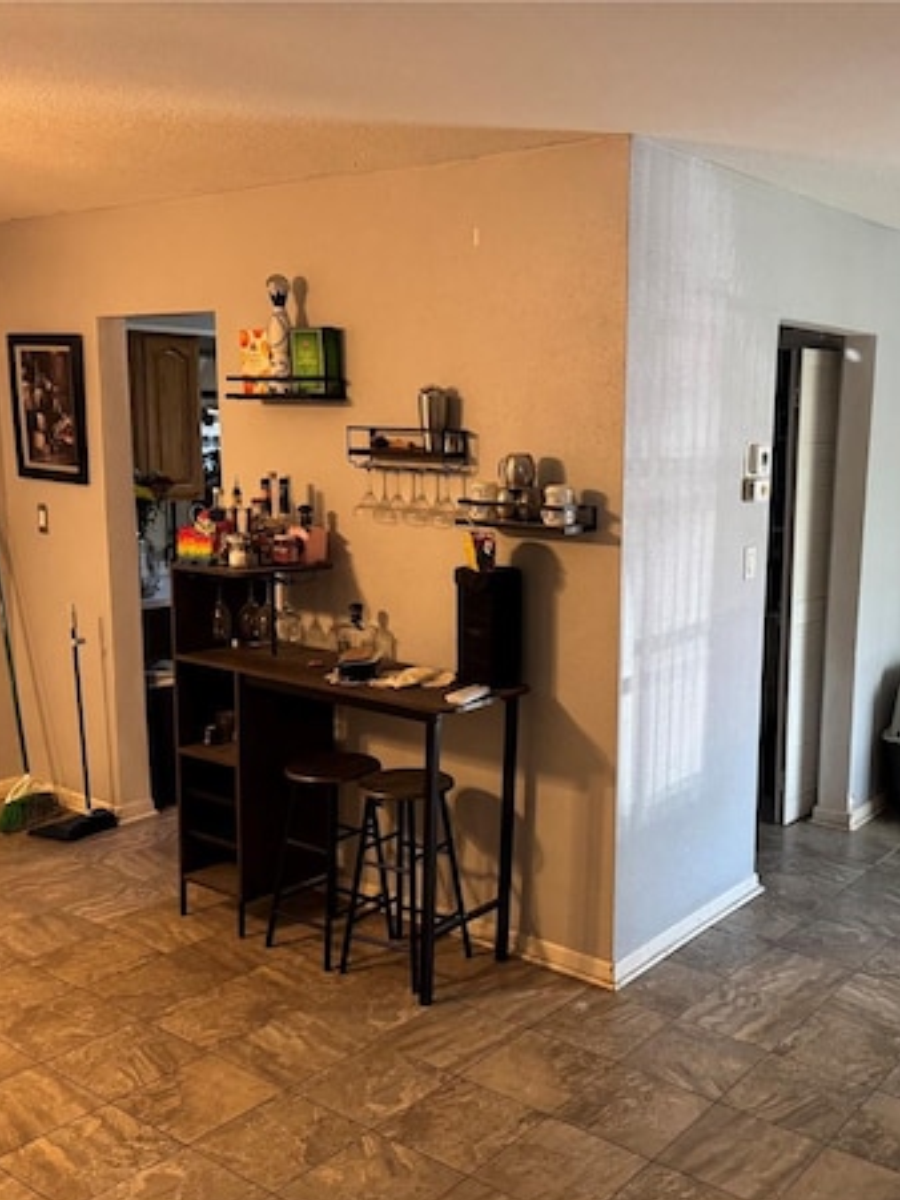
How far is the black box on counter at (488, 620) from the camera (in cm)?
338.7
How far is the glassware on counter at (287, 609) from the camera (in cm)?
407.0
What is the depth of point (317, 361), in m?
3.732
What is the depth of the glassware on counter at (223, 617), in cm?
395.5
